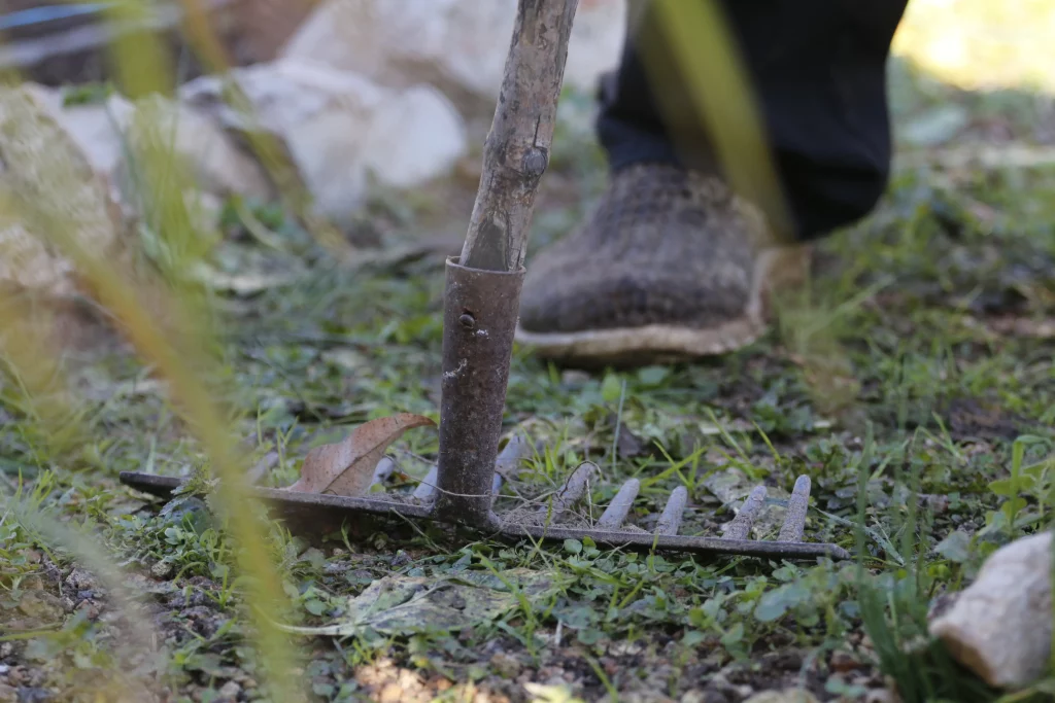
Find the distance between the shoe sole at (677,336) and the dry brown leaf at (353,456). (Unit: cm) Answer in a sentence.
The distance of the shoe sole at (677,336) from the dry brown leaf at (353,456) is about 30.5 centimeters.
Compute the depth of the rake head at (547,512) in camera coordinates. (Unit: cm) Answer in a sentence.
Relative to the camera, the rake head at (547,512) sits at a depth of 79.8 centimeters.
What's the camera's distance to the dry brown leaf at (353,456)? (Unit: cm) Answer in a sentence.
The estimated depth of the dry brown leaf at (353,456) from the camera is 80.4 centimeters.
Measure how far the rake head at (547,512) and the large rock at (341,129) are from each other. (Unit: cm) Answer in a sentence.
A string stretched from the rake head at (547,512) to the large rock at (341,129) would measure 89.7 centimeters.
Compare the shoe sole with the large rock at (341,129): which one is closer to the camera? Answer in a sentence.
Out of the shoe sole and the large rock at (341,129), closest to the camera is the shoe sole.
